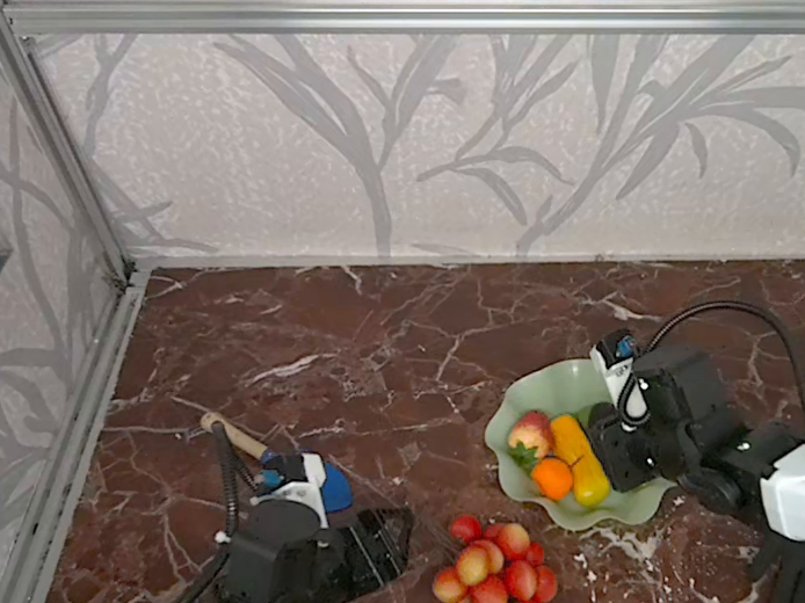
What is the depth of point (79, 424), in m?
1.103
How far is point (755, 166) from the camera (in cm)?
116.8
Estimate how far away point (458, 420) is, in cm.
107.2
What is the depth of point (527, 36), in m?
1.011
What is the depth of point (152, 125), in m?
1.091
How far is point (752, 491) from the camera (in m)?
0.641
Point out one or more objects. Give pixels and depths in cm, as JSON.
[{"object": "orange tangerine", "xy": [551, 477], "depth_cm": 97.5}]
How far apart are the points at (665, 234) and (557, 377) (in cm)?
33.6
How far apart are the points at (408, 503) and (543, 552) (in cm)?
16.9
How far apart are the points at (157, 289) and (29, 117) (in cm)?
28.3
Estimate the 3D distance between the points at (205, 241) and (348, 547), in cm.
65.0
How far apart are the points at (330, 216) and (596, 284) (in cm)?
39.3
